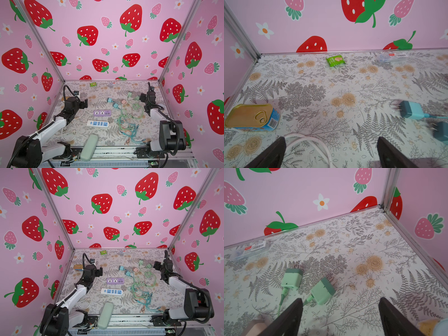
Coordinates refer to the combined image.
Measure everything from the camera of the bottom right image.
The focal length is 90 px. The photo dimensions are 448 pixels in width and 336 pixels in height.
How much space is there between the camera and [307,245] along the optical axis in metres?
0.340

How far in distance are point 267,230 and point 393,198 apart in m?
0.552

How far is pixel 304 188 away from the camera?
32.9 cm

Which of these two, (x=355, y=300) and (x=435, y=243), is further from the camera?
(x=435, y=243)

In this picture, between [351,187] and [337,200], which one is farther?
[337,200]

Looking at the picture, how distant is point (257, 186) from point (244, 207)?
3.74 inches

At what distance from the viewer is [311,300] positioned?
0.240 m

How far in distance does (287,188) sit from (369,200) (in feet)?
1.042

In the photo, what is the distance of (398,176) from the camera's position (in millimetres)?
319

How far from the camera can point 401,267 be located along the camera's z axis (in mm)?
241

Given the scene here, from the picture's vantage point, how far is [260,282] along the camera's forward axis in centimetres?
29.4

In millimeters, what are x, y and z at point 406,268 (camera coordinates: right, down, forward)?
(186, 40, 238)

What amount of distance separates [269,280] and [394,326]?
0.329 metres

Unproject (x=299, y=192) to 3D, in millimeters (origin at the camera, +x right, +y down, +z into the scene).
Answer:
(-129, -197, 337)

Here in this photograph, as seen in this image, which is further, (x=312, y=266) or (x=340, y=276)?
(x=312, y=266)

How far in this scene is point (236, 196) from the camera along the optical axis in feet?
1.039

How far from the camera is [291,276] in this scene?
0.836 ft
